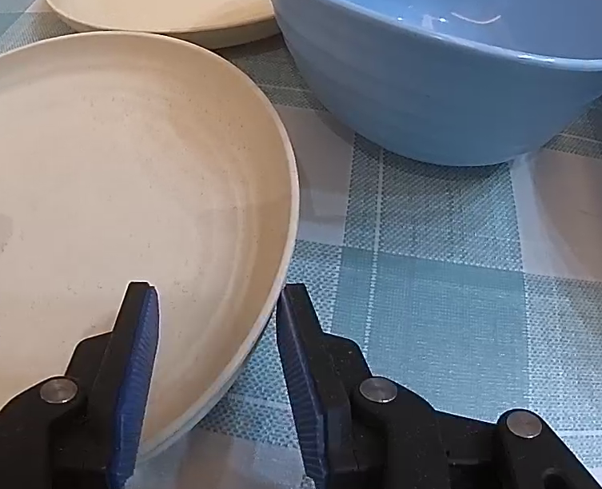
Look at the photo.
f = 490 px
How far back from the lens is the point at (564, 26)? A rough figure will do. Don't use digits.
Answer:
Twenty-two centimetres
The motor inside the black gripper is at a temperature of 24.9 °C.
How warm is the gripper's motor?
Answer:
24.9 °C
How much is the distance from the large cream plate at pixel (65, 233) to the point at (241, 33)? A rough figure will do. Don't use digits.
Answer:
Fifteen centimetres
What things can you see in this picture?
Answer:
Cream plates, a blue bowl, checked cloth, black gripper
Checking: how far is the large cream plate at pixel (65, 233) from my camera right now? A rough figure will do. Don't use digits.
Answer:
Eighteen centimetres
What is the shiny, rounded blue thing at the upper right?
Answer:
A bowl
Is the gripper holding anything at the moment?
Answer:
No, its jaws are open on either side of the cream plate's rim.
